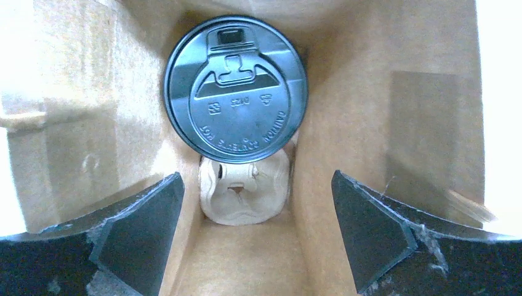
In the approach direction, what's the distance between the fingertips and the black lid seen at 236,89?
0.05 meters

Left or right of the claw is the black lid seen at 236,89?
left

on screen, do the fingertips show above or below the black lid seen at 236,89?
below

